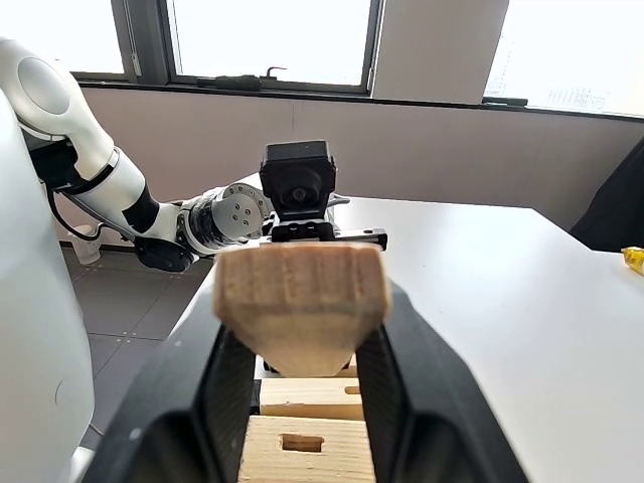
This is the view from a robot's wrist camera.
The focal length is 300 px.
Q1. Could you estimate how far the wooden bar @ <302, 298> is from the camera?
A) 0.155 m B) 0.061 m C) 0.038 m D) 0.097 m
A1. B) 0.061 m

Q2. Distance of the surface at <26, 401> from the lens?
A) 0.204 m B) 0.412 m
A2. A) 0.204 m

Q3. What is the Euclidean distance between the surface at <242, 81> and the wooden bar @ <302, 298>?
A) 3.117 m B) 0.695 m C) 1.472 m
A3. C) 1.472 m

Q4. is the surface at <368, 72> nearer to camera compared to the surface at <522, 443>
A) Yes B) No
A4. B) No

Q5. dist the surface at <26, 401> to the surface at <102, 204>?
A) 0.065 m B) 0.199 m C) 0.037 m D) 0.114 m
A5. B) 0.199 m

